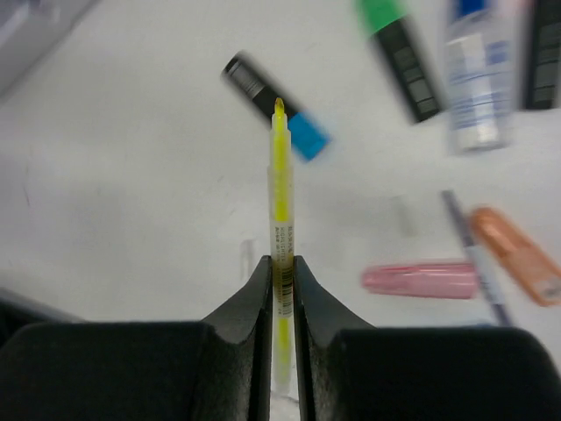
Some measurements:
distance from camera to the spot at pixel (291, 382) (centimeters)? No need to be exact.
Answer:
31 centimeters
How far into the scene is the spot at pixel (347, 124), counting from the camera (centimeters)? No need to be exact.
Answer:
27 centimeters
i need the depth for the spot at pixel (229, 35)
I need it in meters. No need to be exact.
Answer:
0.29 meters
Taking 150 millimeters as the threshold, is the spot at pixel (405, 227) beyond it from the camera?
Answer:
yes
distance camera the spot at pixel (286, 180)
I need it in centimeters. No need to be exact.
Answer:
13 centimeters
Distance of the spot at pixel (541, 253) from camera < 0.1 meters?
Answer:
no
